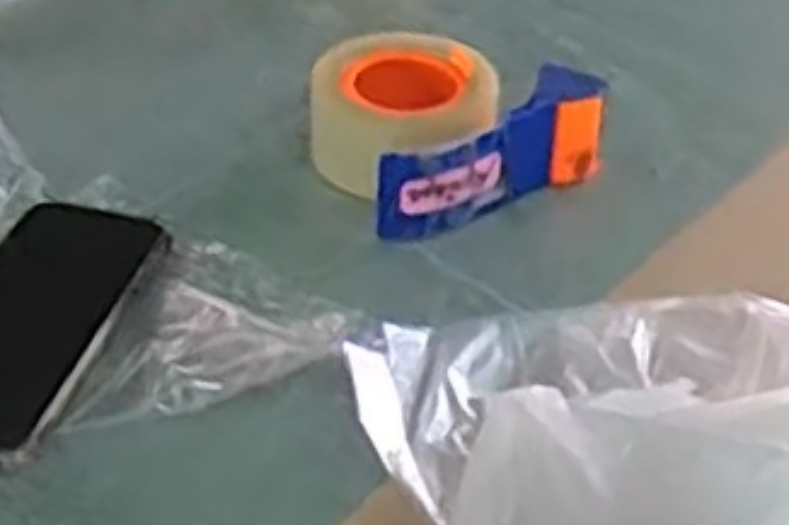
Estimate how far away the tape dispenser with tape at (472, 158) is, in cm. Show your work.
Opposite edges: (308, 137), (601, 137)
True span ≈ 17.0 cm
Span in pixels = 601 - 308 = 293 px
Focal length ≈ 1370 px
Distance from the camera = focal length * true span / span in pixels = 1370 * 17.0 / 293 = 79.5 cm
